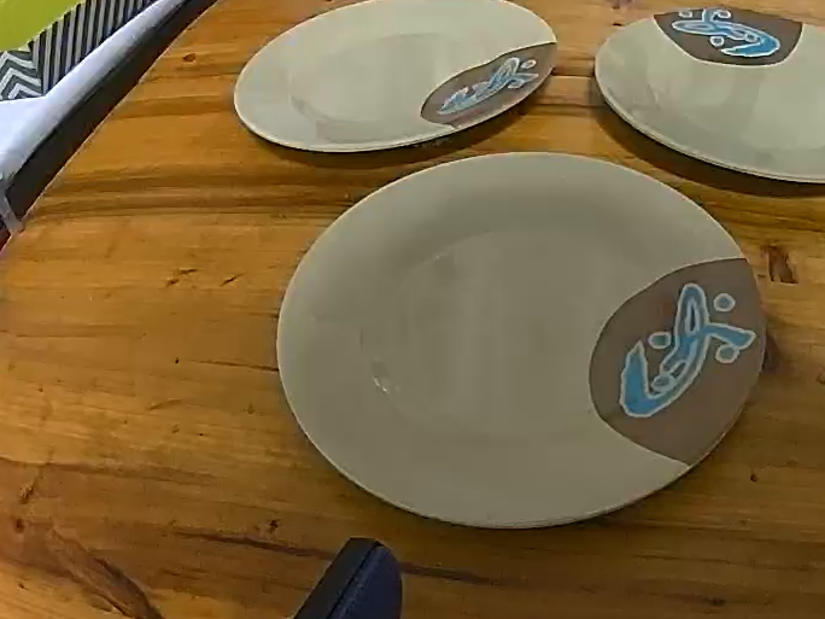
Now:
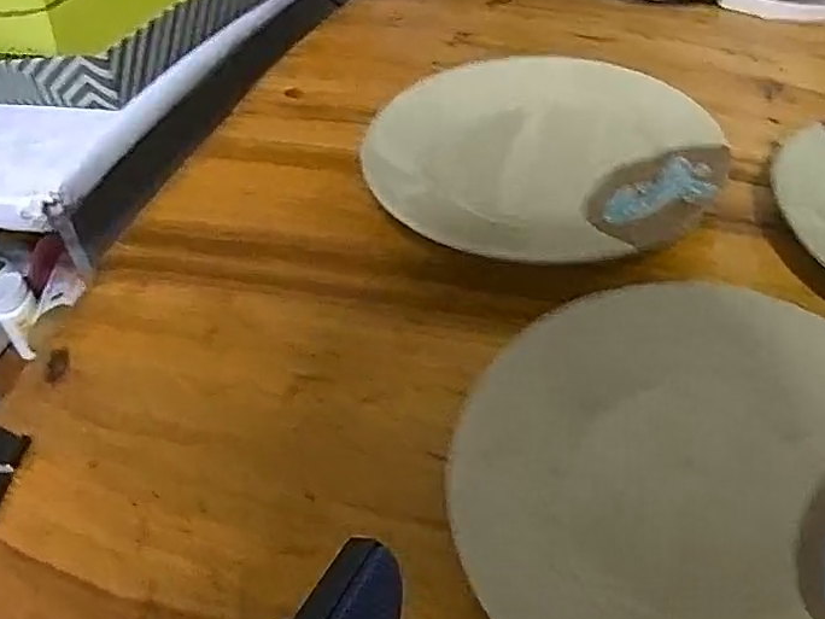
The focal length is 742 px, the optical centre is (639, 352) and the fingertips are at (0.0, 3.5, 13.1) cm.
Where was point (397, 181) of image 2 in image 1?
[264, 108]
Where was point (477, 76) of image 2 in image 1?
[339, 17]
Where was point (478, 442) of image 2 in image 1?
[304, 300]
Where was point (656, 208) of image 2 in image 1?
[483, 98]
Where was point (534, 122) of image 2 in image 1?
[386, 46]
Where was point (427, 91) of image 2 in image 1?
[295, 34]
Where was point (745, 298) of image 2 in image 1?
[558, 161]
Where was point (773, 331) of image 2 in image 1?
[580, 183]
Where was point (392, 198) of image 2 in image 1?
[258, 122]
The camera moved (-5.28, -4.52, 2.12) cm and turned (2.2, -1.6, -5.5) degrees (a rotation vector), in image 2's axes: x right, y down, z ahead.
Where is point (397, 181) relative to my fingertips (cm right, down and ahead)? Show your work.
Same point in image 1: (264, 108)
Lens distortion: too large to triangulate
Estimated depth ~ 26.8 cm
Right of the camera ~ -9.3 cm
Down from the camera ~ -6.5 cm
Offset = (right, down, depth) - fingertips = (-9.3, -6.5, 26.8) - (0.0, 3.5, 13.1) = (-9.3, -10.0, 13.7) cm
Between the fingers? no
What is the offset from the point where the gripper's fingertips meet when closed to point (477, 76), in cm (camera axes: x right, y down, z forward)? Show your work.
Same point in image 1: (339, 17)
Lens distortion: too large to triangulate
Estimated depth ~ 32.3 cm
Right of the camera ~ -7.6 cm
Down from the camera ~ -12.8 cm
Offset = (right, down, depth) - fingertips = (-7.6, -12.8, 32.3) - (0.0, 3.5, 13.1) = (-7.6, -16.3, 19.2) cm
Between the fingers? no
